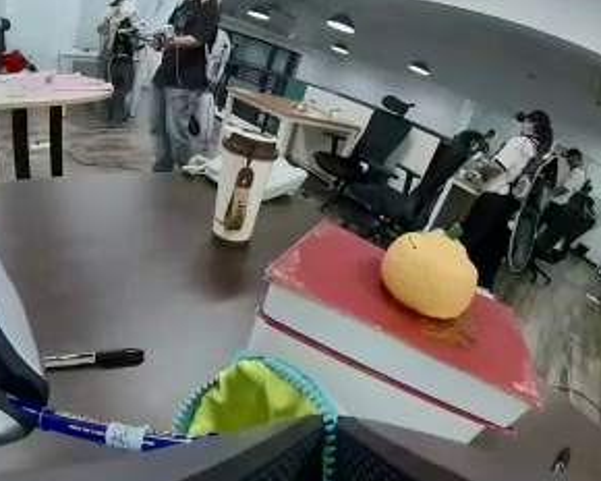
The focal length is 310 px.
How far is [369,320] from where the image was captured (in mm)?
248

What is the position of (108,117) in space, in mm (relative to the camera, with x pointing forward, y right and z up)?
(3486, -2344, 1523)

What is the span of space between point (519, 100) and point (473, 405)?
5891mm

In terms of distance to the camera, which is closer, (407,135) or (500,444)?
(500,444)

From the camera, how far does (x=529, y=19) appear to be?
1.82 metres

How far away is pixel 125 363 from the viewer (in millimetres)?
290

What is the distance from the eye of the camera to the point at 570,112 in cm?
391.5

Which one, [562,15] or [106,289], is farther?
[562,15]

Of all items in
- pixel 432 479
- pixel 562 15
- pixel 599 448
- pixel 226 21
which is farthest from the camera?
pixel 226 21

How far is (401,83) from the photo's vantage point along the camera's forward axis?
517.4 cm

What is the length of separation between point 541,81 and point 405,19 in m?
2.54

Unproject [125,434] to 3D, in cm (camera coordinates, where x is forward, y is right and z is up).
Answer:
(10.3, -7.1, -7.4)

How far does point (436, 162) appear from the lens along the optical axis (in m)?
2.37

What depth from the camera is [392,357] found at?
24.6 centimetres

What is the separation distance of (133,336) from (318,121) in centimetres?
254.5

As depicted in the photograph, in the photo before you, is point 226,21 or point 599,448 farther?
point 226,21

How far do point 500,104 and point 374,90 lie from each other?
2243mm

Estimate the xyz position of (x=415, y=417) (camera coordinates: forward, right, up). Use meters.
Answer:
(0.257, 0.108, -0.169)

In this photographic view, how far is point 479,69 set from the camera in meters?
4.45

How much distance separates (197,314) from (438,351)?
0.29 m

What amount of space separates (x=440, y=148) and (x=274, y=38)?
4.88 metres

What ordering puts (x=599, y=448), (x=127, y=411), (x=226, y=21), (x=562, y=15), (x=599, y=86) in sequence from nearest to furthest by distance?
(x=127, y=411)
(x=599, y=448)
(x=562, y=15)
(x=599, y=86)
(x=226, y=21)

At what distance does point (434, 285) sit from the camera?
263 millimetres
